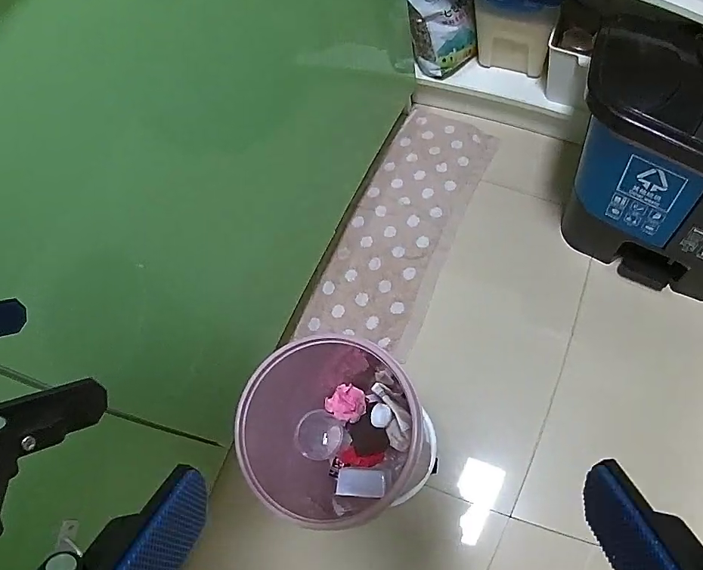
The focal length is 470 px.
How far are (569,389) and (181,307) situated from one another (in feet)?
2.003

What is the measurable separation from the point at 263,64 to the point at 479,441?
2.063 ft

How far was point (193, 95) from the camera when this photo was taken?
41.6cm

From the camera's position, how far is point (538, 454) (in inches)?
26.30

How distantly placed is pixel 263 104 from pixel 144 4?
227mm

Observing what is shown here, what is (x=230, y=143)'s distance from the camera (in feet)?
1.635

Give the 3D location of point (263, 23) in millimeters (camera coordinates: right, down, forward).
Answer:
(-104, -299, 463)

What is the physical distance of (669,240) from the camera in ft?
2.069

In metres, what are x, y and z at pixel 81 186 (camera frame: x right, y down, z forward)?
(-0.222, -0.087, 0.332)

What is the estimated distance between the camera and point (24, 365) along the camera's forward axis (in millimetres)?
316

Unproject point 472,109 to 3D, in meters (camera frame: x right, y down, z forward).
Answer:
(0.266, -0.404, 0.983)

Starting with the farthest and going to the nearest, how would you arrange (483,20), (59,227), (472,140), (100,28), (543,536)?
(472,140) → (483,20) → (543,536) → (59,227) → (100,28)

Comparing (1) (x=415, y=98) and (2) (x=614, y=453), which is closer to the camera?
(2) (x=614, y=453)

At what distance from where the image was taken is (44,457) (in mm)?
350

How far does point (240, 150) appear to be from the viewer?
0.521m

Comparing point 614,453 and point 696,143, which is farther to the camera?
point 614,453

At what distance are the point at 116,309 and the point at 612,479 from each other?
437mm

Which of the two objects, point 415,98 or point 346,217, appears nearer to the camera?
point 346,217

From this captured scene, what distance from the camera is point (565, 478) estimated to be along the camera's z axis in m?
0.642

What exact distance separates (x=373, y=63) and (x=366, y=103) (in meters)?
0.074

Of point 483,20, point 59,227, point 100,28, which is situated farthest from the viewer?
point 483,20

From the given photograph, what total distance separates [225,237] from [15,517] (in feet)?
1.297

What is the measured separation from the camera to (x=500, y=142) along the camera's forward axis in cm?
95.3
